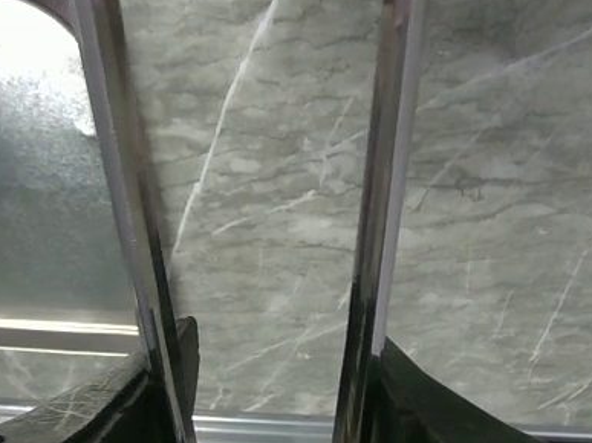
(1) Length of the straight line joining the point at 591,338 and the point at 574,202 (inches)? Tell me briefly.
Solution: About 3.9 inches apart.
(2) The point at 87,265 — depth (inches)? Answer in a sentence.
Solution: It's roughly 9.9 inches from the lens.
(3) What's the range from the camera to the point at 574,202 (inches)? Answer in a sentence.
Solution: It's 8.4 inches away.
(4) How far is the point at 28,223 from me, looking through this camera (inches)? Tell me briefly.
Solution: Roughly 9.2 inches from the viewpoint.
